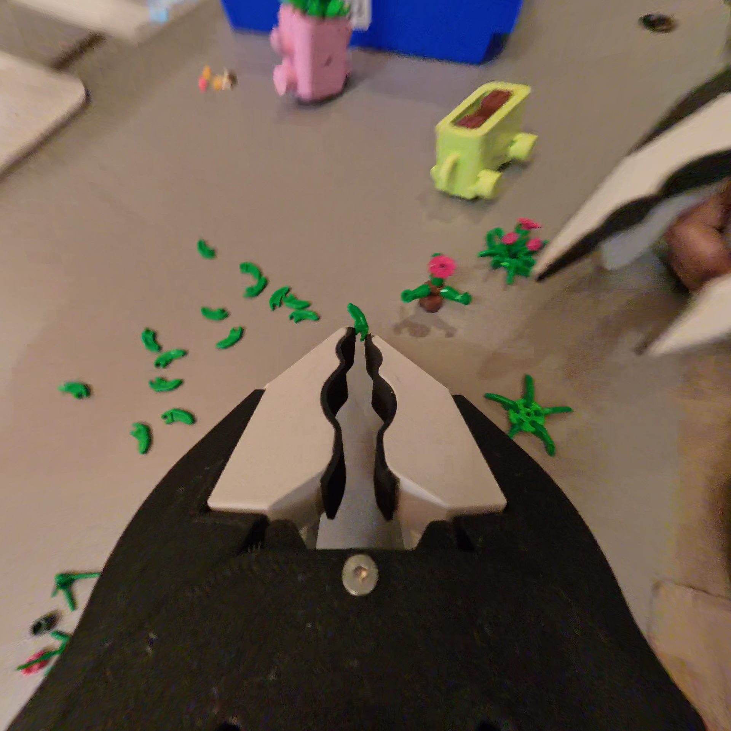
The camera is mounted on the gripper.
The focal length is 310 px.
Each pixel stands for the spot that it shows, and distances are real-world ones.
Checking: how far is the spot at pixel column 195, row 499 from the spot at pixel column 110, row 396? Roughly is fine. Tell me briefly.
Somewhere around 17 centimetres.
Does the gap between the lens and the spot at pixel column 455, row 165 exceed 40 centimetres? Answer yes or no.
No
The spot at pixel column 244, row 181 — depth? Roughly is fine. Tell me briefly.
I'd estimate 25 centimetres.
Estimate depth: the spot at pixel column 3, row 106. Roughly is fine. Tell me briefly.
That's 28 centimetres.
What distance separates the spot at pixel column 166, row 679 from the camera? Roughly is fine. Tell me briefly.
Approximately 4 centimetres.
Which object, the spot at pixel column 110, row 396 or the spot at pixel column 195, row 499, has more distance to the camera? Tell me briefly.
The spot at pixel column 110, row 396 lies farther out.
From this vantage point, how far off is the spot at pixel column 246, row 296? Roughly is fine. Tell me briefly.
Somewhere near 21 centimetres.
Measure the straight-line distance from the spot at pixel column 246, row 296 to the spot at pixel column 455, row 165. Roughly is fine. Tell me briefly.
Around 17 centimetres.
